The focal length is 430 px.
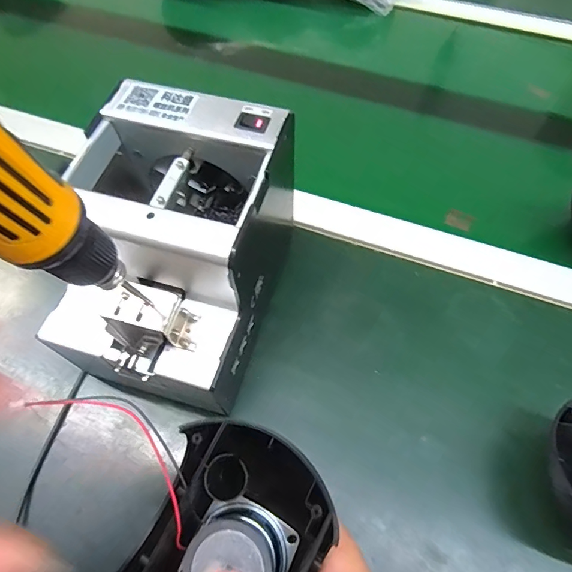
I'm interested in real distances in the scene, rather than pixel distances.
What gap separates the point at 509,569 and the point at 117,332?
301mm

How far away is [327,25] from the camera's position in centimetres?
70.0

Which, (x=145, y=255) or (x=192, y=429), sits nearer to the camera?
(x=192, y=429)

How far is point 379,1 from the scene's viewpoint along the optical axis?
2.055 ft

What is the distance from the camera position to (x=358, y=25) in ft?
2.225

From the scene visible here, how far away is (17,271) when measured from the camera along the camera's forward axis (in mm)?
392

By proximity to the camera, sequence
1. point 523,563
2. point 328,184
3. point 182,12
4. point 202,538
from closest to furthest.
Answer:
point 202,538, point 523,563, point 328,184, point 182,12

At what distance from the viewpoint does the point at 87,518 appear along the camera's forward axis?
29.7cm

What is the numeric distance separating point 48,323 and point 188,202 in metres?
0.131

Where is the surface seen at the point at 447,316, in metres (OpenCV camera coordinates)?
(0.143, 0.027, 0.376)

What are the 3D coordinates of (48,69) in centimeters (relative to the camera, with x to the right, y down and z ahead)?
(-59.3, -53.9, 106.2)

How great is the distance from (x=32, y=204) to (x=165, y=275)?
0.162 meters

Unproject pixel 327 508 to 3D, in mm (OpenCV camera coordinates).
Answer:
(19, 101, 193)

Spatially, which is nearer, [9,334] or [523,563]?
[523,563]

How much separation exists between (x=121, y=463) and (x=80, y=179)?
20.3 cm

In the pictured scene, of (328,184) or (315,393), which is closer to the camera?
(315,393)

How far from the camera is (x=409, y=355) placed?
35.9 cm

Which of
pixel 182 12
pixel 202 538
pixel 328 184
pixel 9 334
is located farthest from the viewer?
pixel 182 12

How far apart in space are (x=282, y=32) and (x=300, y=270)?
0.553 metres

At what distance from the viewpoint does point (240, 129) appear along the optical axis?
0.275 meters

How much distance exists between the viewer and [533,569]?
28.2 cm

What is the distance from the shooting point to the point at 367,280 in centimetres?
39.0
